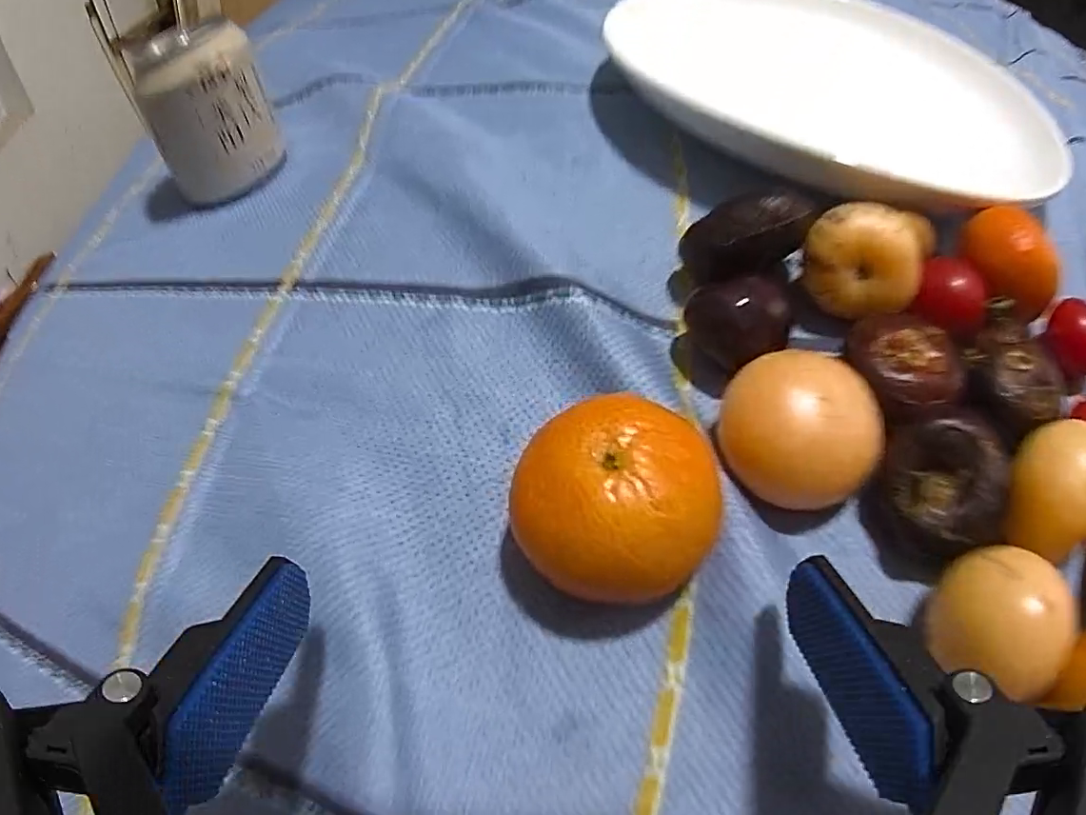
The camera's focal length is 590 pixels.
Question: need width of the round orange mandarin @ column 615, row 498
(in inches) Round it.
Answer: 2 in

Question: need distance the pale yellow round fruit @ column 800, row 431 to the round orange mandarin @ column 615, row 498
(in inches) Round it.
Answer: 2 in

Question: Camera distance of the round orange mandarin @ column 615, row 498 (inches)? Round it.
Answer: 4 in

